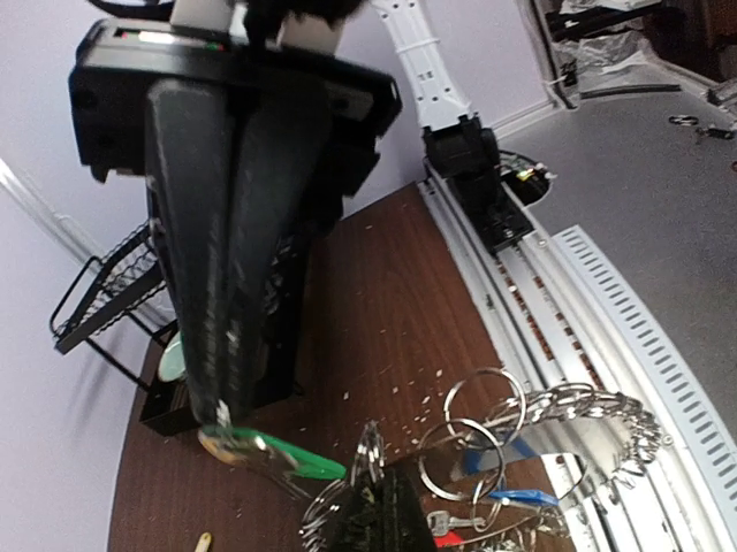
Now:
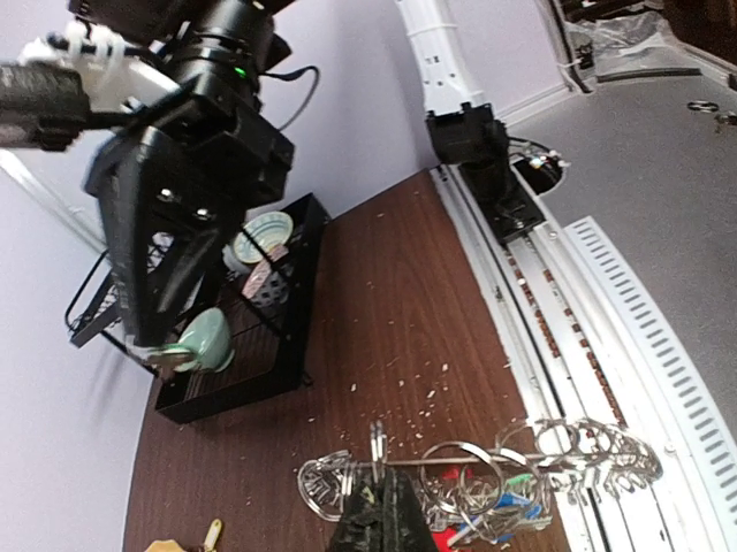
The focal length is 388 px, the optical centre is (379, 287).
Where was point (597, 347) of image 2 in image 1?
[589, 349]
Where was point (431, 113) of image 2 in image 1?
[427, 128]
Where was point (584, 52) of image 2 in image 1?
[568, 70]
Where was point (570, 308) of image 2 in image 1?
[561, 313]
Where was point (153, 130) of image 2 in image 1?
moved
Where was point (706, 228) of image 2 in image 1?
[690, 233]
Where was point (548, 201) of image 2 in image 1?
[536, 212]
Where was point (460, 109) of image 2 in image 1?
[457, 123]
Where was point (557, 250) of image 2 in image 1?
[547, 257]
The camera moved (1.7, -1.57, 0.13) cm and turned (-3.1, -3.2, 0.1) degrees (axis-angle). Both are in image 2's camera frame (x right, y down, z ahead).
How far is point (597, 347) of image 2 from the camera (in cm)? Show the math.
In image 1: (589, 349)
Lens distortion: too large to triangulate
Depth by eye ≈ 32.8 cm
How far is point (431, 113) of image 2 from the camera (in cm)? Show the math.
In image 1: (427, 128)
Lens distortion: too large to triangulate
Depth by eye ≈ 42.6 cm
